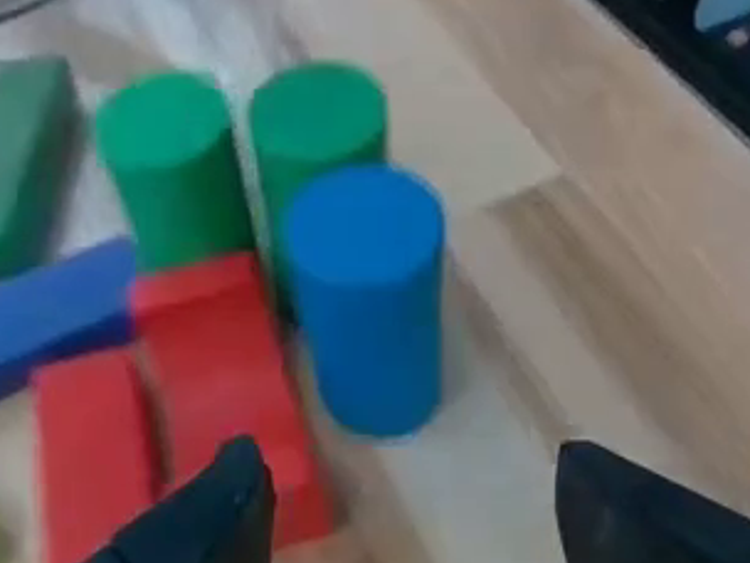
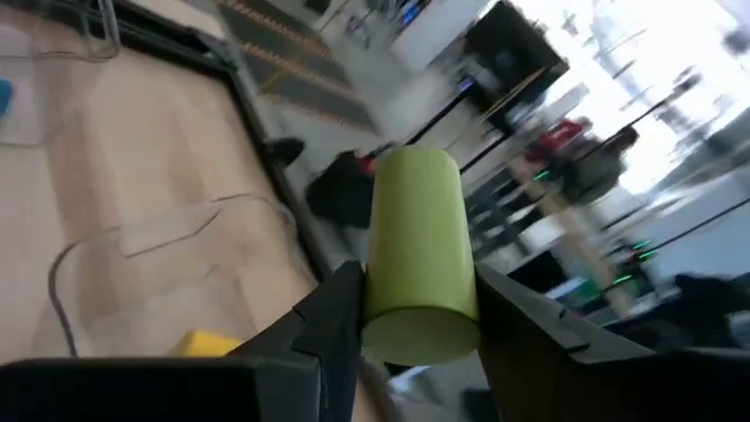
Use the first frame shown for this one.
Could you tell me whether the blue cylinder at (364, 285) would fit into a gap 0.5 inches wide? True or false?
false
